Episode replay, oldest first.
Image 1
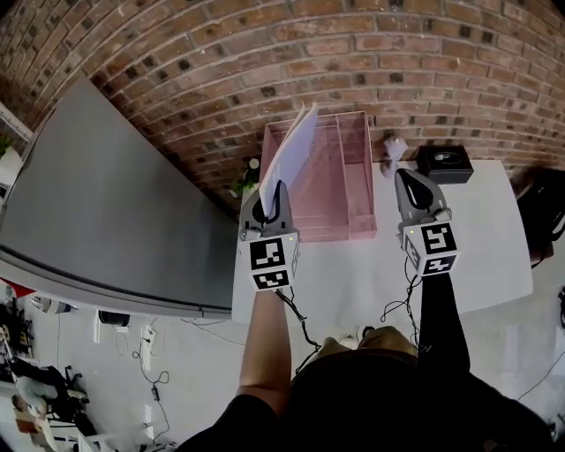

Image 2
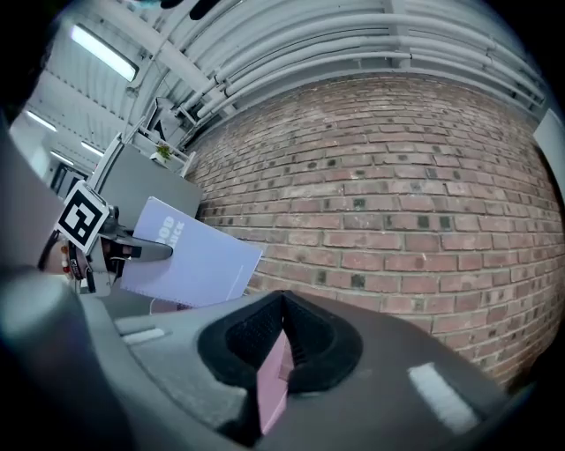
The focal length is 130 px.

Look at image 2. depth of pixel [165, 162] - 566 mm
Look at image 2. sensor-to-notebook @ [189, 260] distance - 227 mm
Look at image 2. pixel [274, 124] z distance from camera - 738 mm
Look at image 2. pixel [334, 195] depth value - 435 mm
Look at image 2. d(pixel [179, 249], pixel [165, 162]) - 703 mm
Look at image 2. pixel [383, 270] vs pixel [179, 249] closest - Pixel [179, 249]
